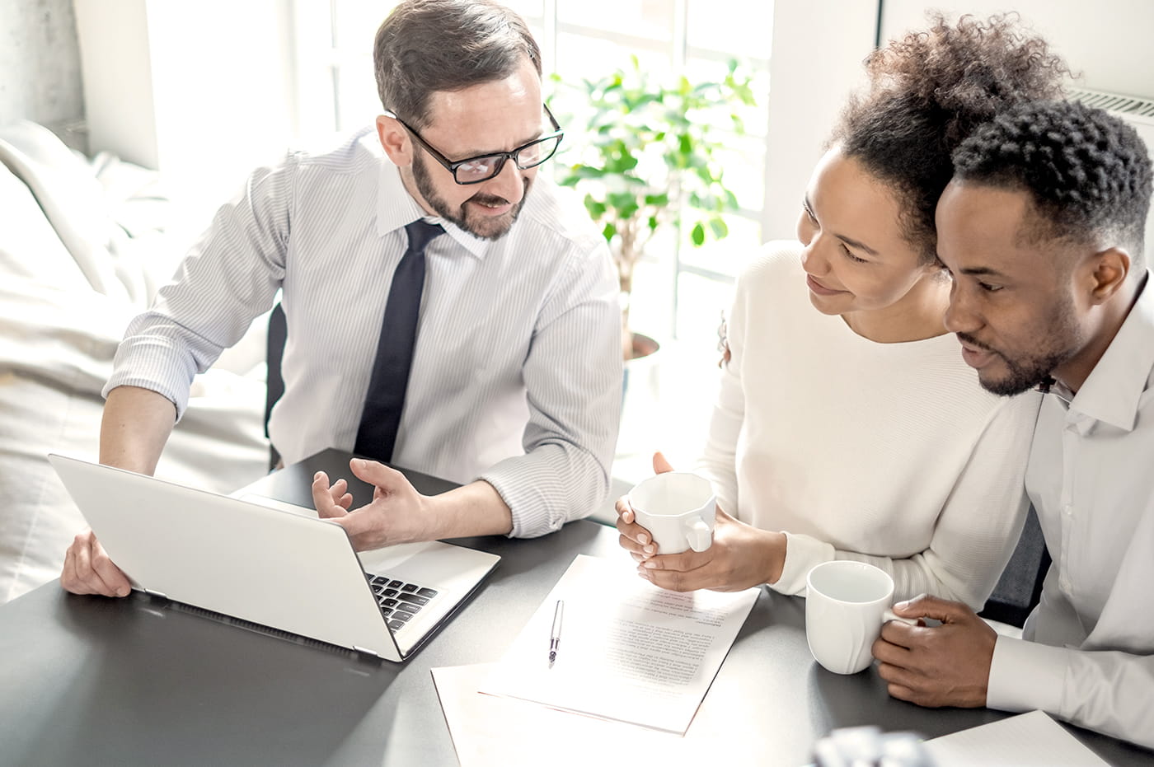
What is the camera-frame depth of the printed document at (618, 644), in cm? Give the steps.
Edges: (480, 689), (758, 591)
True span across the view ≈ 30.9 cm
Apparent span = √((758 − 480)² + (689 − 591)²) = 295 px
Focal length ≈ 1120 px
Distance = focal length × true span / apparent span = 1120 × 30.9 / 295 = 117.3 cm
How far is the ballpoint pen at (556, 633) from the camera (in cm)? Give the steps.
Edges: (561, 600), (550, 667)
True span across the view ≈ 7.2 cm
Apparent span = √((561 − 550)² + (667 − 600)²) = 68 px
Distance = focal length × true span / apparent span = 1120 × 7.2 / 68 = 118.6 cm
